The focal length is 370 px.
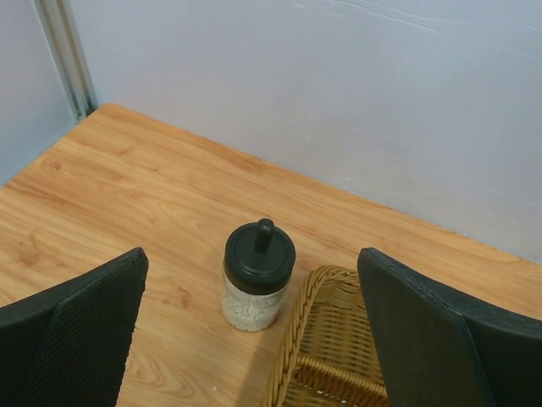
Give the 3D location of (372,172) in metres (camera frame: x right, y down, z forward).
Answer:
(0.132, -0.041, 0.487)

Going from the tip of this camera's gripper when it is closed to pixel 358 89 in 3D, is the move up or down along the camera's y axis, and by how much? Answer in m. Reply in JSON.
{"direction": "up", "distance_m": 0.148}

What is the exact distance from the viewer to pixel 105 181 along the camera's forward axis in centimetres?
48.0

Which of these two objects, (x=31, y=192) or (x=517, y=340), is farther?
(x=31, y=192)

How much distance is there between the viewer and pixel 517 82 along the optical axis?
352 millimetres

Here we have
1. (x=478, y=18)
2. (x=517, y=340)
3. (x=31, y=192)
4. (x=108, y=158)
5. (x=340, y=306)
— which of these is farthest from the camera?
(x=108, y=158)

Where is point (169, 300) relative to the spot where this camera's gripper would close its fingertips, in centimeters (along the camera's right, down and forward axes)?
(-10.2, 8.5, 24.0)

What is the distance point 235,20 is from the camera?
413 millimetres

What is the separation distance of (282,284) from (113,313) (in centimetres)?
21.7

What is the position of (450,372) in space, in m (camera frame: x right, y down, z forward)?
(0.041, 0.038, 0.084)

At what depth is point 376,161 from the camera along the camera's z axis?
1.553 ft

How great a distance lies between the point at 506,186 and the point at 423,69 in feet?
0.565

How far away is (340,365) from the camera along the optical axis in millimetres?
362

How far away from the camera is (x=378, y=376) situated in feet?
1.183

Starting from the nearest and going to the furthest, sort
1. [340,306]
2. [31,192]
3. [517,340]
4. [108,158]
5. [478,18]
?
[517,340] < [478,18] < [340,306] < [31,192] < [108,158]

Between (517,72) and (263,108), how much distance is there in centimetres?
27.4

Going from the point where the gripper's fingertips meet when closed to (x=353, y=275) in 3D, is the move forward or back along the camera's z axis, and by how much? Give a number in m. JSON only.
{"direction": "forward", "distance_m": 0.217}

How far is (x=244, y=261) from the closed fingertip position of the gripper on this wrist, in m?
0.161

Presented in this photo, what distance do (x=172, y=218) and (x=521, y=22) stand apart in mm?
404

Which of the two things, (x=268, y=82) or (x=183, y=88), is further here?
(x=183, y=88)

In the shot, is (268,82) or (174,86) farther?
(174,86)

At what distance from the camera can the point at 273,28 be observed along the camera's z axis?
1.326 ft

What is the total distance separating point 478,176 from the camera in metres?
0.434

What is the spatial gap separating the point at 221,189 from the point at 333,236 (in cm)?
16.1

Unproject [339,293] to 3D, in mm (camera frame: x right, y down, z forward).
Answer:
(70, 93, 381)

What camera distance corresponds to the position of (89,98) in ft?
1.908

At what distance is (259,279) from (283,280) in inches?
0.88
